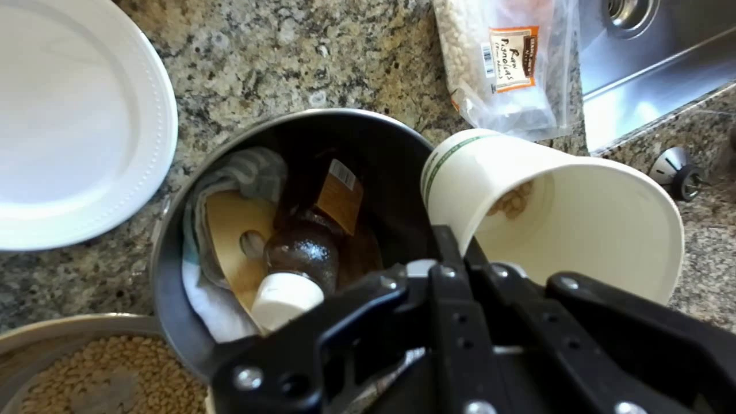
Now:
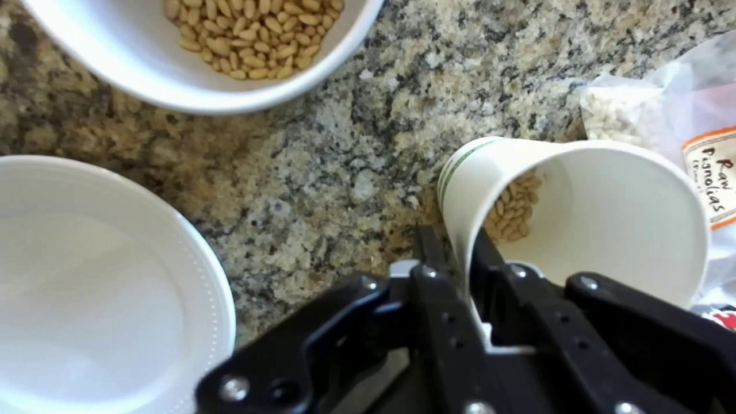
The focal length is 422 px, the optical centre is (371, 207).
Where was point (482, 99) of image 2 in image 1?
out of view
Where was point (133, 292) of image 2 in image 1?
[84, 96]
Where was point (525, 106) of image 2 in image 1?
out of view
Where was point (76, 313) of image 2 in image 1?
[24, 112]
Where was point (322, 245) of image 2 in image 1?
[252, 76]
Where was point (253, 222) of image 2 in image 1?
[196, 48]
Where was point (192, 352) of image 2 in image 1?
[137, 158]
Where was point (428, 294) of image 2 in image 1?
on the gripper
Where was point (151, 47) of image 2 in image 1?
out of view
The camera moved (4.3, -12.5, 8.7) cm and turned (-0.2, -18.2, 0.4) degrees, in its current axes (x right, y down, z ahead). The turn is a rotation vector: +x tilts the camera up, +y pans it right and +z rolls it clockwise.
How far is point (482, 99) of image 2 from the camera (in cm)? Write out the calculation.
Match in image 1: out of view, so can't triangulate
Depth by eye: about 23.5 cm
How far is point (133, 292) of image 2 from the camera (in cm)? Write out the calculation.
Match in image 1: (84, 96)
Lens distortion: small
Without the rotation = (84, 96) rotated by (0.2, 18.2, -0.4) degrees = (249, 111)
Disparity in y = 111 - 292 = -181 px
Pixels from centre = 111 - 207 = -96 px
Depth = (focal length * move down - pixels from centre * move ahead) / disparity = (422 * (-12.5) - (-96) * 8.7) / (-181) = (-5275 - (-835.2)) / (-181) = -4439.8 / (-181) = 24.5 cm
